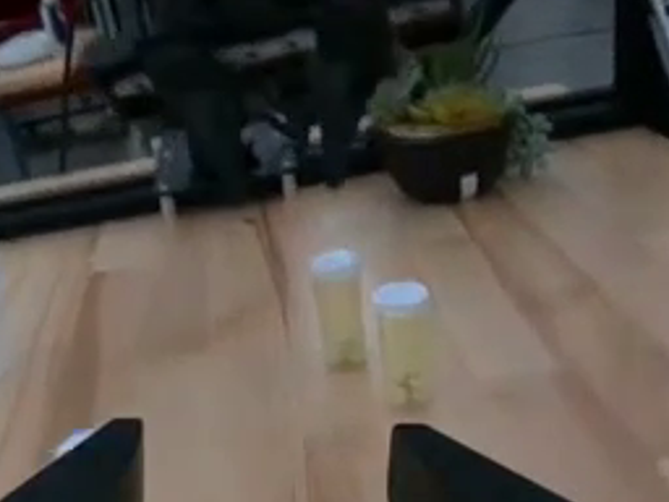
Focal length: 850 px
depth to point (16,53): 254 cm.
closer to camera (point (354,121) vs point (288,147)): Point (354,121).
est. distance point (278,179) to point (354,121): 36 cm.
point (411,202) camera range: 70 cm.
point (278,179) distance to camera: 76 cm.
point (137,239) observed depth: 70 cm.
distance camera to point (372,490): 37 cm.
